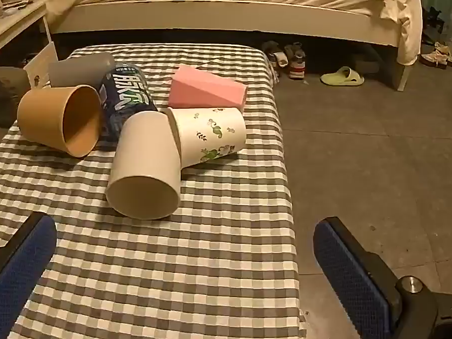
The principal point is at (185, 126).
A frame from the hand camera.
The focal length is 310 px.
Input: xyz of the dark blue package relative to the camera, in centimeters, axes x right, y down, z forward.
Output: (-7.5, -4.2, 36.6)
